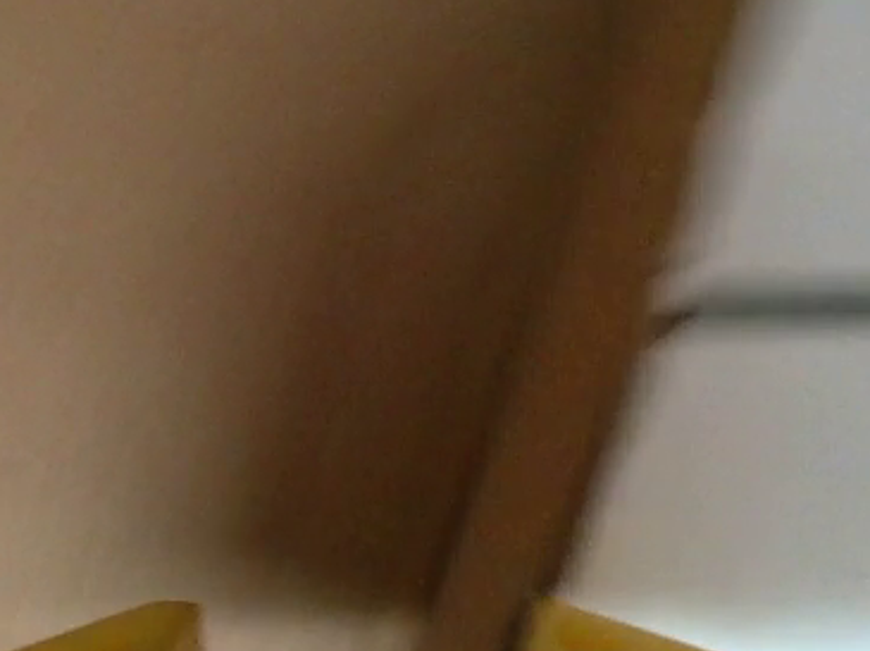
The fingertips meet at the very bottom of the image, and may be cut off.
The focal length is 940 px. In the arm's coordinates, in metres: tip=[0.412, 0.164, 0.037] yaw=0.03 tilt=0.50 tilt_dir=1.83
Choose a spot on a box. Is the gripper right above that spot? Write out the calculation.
Box: at (36, 149)
Spot straight below the gripper: (364, 582)
Gap right in the image ≈ -0.040 m
Gap up in the image ≈ 0.055 m
Image right, in the arm's axes = (cos(yaw), sin(yaw)) = (cos(0.03), sin(0.03)) = (1.000, 0.030)
Image up, in the arm's axes = (-sin(yaw), cos(yaw)) = (-0.030, 1.000)
Move = gap right · image right + gap up · image up = -0.040 · (1.000, 0.030) + 0.055 · (-0.030, 1.000) = (-0.042, 0.054) m
Goal = tip + move = (0.412, 0.164) + (-0.042, 0.054) = (0.370, 0.218) m
Distance to move = √((-0.042)² + 0.054²) = 0.068 m
Lined up (within 0.02 m)? 0.068 ≥ 0.02, so no
